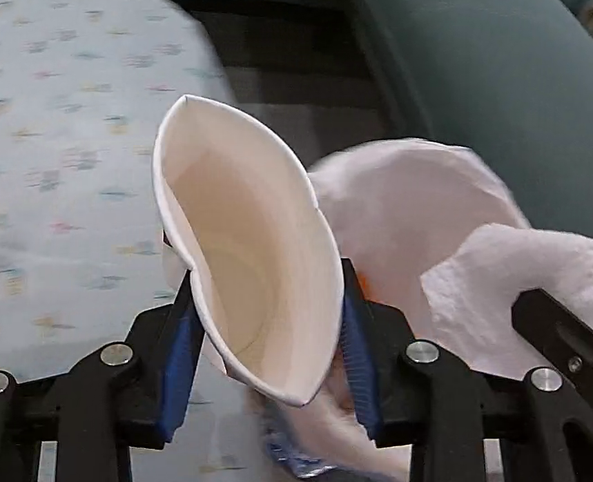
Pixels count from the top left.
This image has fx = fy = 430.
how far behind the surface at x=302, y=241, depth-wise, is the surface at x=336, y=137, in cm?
83.8 centimeters.

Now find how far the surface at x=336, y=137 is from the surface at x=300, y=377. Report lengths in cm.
89.6 centimeters.

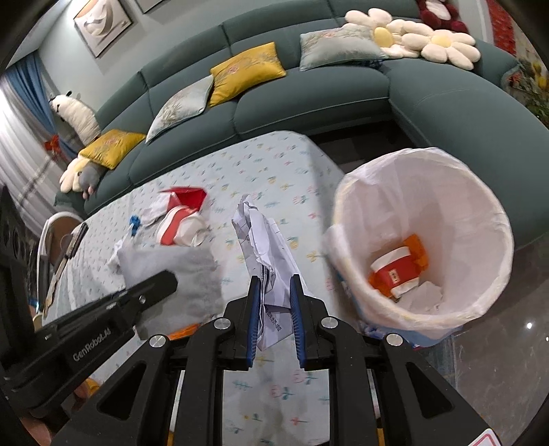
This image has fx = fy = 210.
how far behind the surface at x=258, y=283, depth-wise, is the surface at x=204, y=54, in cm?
89.5 centimeters.

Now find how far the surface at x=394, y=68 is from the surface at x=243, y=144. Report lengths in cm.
83.2 centimeters.

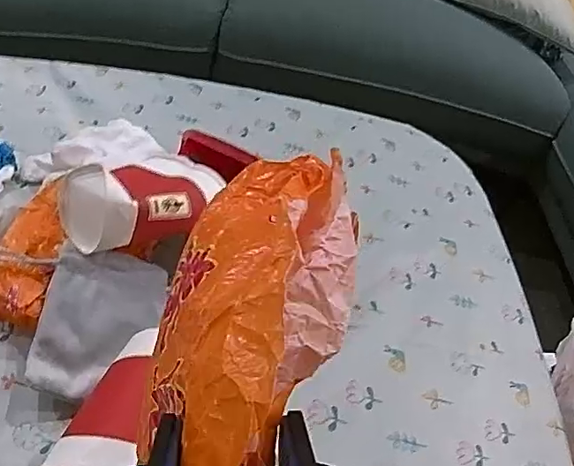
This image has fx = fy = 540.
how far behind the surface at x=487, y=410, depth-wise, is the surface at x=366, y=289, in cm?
4.9 centimeters.

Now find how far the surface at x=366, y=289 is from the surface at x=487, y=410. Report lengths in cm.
11.7 centimeters.

